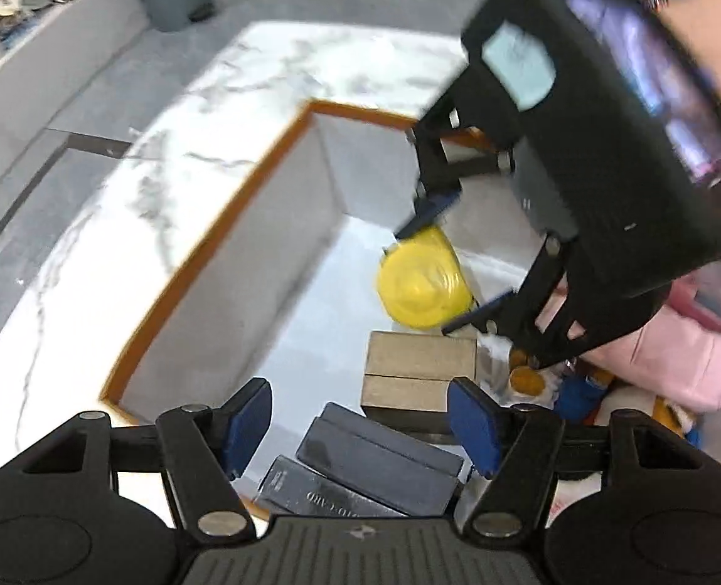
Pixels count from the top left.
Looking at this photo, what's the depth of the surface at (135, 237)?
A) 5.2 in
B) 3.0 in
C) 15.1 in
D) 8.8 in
C

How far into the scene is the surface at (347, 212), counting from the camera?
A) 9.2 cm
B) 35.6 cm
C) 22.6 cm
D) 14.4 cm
B

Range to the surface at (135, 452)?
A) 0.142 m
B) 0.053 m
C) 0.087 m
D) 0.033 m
C

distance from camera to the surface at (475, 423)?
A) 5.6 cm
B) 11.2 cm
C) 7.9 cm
B

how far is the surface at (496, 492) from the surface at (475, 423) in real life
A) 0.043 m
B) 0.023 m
A

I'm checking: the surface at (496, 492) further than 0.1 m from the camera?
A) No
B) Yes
A

